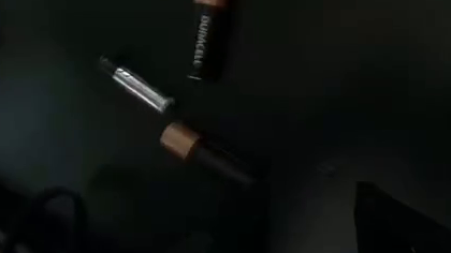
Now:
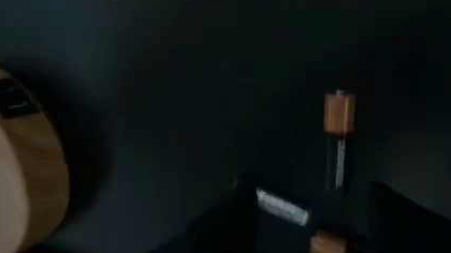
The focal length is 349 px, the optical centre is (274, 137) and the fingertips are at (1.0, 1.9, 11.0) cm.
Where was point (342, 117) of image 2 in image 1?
out of view
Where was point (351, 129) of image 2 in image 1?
[222, 4]
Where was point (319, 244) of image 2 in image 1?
[168, 136]
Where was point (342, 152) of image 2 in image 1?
[204, 27]
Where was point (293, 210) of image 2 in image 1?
[150, 94]
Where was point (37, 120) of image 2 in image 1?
out of view
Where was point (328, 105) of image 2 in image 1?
out of view
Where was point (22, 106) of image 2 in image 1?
out of view
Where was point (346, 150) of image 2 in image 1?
[210, 26]
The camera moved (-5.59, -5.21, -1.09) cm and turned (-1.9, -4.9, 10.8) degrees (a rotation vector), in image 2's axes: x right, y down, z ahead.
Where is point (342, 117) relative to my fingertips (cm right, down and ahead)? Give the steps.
In image 1: out of view, so can't triangulate
Estimated depth ≈ 15.0 cm
Right of the camera = (x - centre x) * depth / focal length = (342 - 274) * 15.0 / 349 = 2.9 cm
Down from the camera = (y - centre y) * depth / focal length = (117 - 137) * 15.0 / 349 = -0.9 cm
From the fingertips = (right, down, depth) - fingertips = (2.9, -0.9, 15.0) - (1.0, 1.9, 11.0) = (1.9, -2.8, 4.0) cm
Would the fingertips close on that exact spot? no
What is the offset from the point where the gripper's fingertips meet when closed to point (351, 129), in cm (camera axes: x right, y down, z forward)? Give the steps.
In image 1: (222, 4)
Lens distortion: small
With the camera's turn undone = (222, 4) rotated by (1.9, 4.9, -10.8) degrees = (227, 2)
Shift in y = 2 - 129 = -127 px
Pixels from centre = 2 - 137 = -135 px
Depth = (focal length * move down - pixels from centre * move ahead) / shift = (349 * (-5.21) - (-135) * (-1.09)) / (-127) = (-1818.29 - 147.15) / (-127) = -1965.44 / (-127) = 15.5 cm
Right of the camera = (x - centre x) * depth / focal length = (351 - 274) * 15.5 / 349 = 3.4 cm
Down from the camera = (y - centre y) * depth / focal length = (129 - 137) * 15.5 / 349 = -0.4 cm
From the fingertips = (right, down, depth) - fingertips = (3.4, -0.4, 15.5) - (1.0, 1.9, 11.0) = (2.4, -2.3, 4.5) cm
Would the fingertips close on that exact spot? no
